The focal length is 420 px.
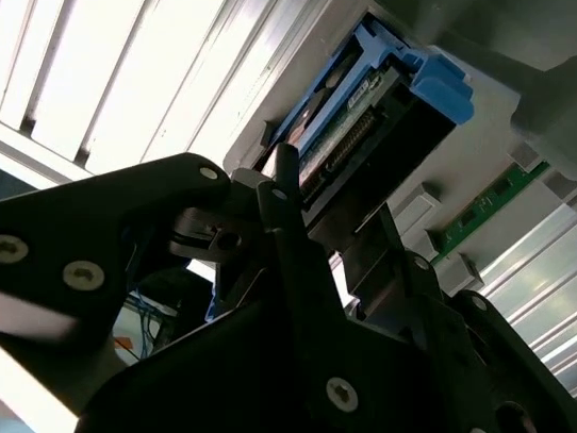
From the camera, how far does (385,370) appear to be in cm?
7.9

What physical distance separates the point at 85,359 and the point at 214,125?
230 millimetres

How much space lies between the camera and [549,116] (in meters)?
0.123

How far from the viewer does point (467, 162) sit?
0.273 metres

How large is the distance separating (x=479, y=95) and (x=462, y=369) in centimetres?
21.4

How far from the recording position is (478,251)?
0.310m

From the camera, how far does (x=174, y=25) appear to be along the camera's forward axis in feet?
0.820

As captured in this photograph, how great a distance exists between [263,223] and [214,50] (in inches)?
7.48

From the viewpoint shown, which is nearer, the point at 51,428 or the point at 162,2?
the point at 51,428

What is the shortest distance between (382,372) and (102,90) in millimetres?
263

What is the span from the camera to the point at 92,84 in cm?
27.1

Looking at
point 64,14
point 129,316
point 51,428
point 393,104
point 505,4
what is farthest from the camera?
point 129,316

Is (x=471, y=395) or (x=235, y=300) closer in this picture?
(x=471, y=395)

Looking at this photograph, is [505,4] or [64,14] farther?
[64,14]

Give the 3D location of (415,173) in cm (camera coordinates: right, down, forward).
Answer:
(8.5, -2.8, 28.0)

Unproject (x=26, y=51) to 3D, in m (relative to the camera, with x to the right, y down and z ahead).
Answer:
(-0.164, -0.103, 0.263)

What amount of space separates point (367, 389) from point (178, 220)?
0.059 meters

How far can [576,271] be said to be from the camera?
323 mm

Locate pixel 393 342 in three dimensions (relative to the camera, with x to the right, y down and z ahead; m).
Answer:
(0.022, 0.026, 0.087)

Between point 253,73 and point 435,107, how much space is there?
169mm

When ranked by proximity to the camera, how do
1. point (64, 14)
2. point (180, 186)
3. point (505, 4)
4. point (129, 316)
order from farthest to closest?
point (129, 316) → point (64, 14) → point (505, 4) → point (180, 186)

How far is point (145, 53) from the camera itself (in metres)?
0.259

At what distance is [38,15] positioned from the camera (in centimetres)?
25.1
